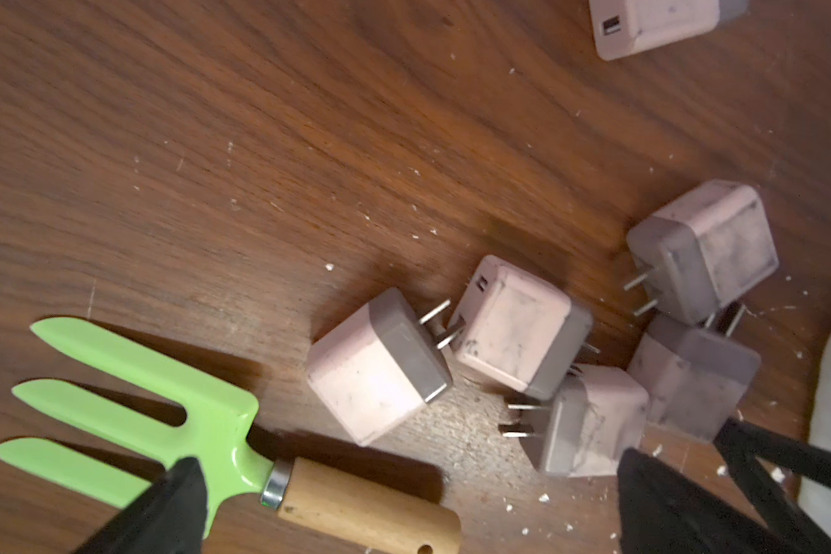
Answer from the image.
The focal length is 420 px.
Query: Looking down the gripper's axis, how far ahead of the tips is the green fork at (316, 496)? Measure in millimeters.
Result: 45 millimeters
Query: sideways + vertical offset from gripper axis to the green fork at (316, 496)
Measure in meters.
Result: Left 0.037 meters; down 0.086 meters
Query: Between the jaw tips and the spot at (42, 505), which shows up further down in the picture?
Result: The spot at (42, 505)
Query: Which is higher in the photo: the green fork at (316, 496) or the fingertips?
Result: The fingertips
